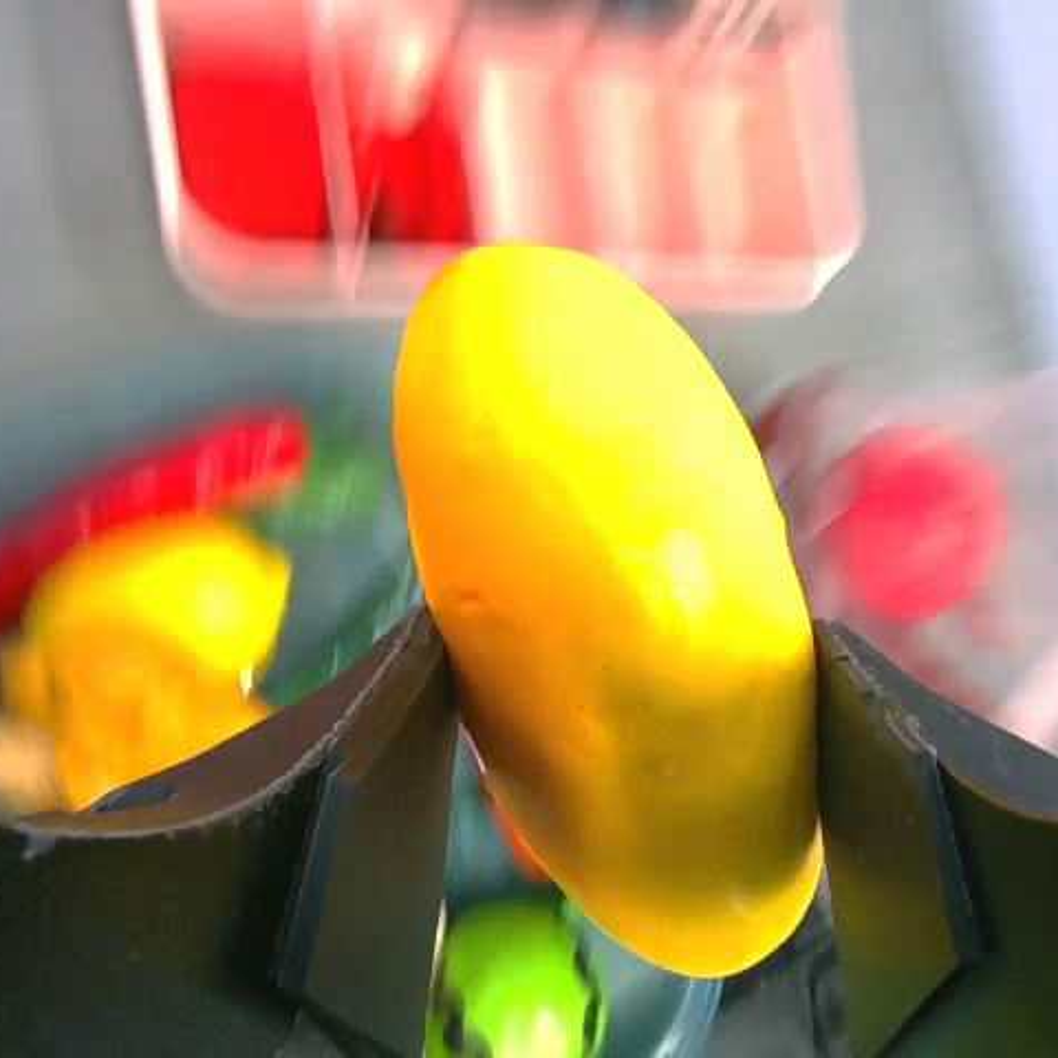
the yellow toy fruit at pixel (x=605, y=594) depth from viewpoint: 10 cm.
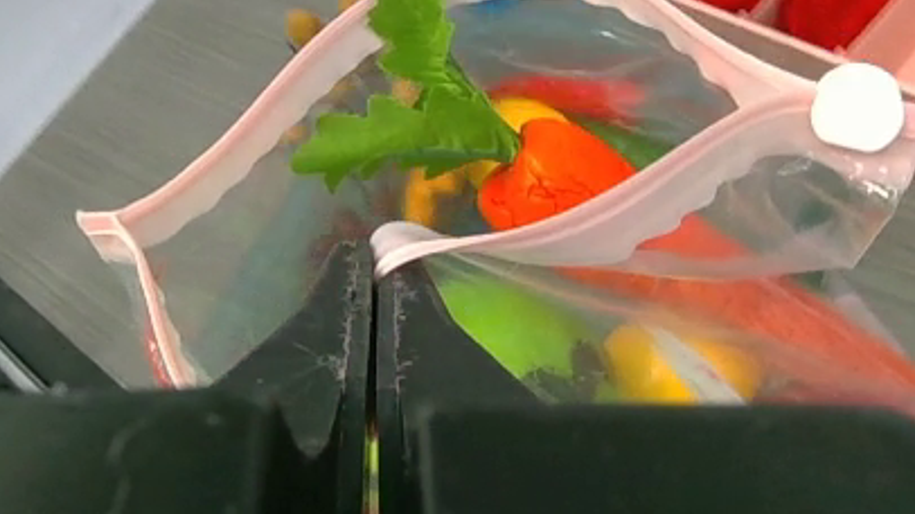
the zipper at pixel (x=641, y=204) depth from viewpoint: 17 cm.
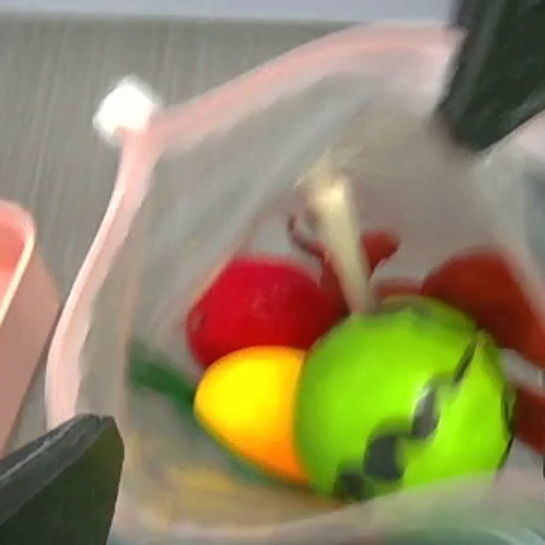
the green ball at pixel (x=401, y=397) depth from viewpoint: 23 cm.
